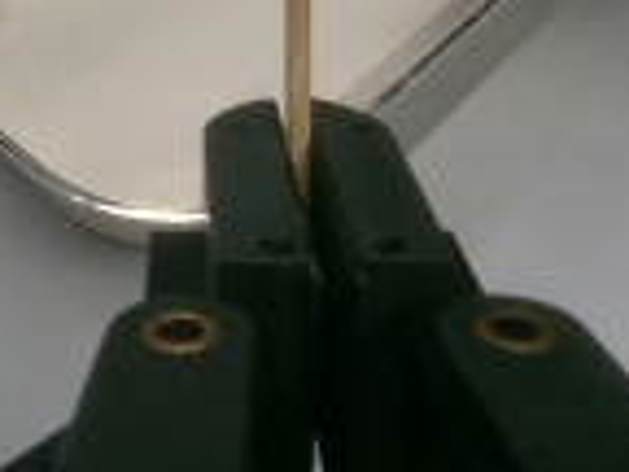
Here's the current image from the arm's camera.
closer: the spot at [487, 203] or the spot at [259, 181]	The spot at [259, 181]
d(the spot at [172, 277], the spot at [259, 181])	13 mm
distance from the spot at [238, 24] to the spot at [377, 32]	30 mm
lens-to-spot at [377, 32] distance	198 mm
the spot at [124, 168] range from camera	164 mm
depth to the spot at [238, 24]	190 mm
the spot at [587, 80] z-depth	207 mm
